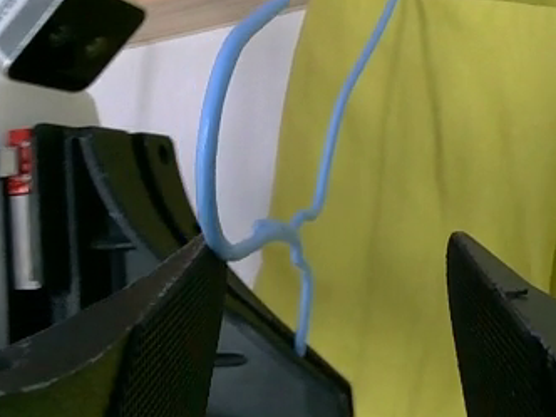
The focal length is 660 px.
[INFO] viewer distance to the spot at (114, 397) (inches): 3.3
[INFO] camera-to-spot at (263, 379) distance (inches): 8.1
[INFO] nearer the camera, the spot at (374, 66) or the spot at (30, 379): spot at (30, 379)
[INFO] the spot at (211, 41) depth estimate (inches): 17.6
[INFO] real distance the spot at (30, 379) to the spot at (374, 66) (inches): 10.3
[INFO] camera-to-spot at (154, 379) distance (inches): 3.9
